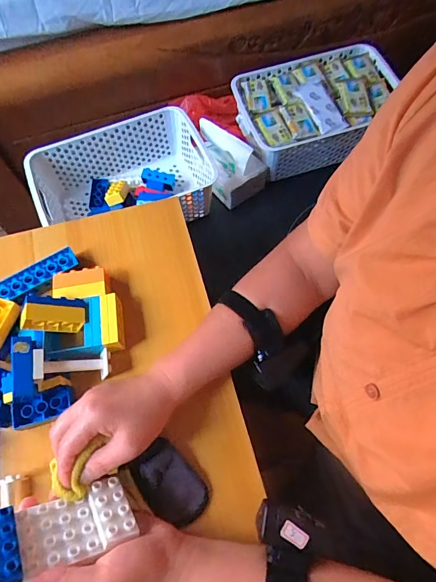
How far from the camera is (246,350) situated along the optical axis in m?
0.431

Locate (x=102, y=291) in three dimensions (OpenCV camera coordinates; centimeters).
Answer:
(-14.2, 0.1, 47.2)

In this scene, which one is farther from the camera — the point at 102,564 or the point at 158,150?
the point at 158,150

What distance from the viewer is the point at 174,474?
0.413 metres

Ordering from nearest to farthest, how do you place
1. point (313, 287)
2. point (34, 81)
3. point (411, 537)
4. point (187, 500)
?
point (411, 537) → point (187, 500) → point (313, 287) → point (34, 81)

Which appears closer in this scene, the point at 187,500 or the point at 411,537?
the point at 411,537

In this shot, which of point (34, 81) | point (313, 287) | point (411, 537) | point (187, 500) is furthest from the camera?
point (34, 81)

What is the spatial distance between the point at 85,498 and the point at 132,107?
75.7 cm

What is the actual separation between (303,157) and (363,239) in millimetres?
480

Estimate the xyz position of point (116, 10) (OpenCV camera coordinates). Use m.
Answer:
(-0.189, -0.524, 0.716)

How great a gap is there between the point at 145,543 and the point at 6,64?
2.678 feet

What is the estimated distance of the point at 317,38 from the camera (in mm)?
823

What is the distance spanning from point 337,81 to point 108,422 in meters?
0.768

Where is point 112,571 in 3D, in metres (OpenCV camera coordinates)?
(-0.087, 0.230, 0.314)

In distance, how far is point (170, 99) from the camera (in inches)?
32.78

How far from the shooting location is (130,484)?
1.323 feet

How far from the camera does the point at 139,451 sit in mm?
365

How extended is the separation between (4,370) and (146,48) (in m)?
0.656

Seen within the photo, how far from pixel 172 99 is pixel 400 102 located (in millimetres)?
669

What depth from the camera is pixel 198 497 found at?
1.328ft

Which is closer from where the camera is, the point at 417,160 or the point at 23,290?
the point at 417,160

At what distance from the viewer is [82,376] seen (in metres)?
0.457

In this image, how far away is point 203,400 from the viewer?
0.432m
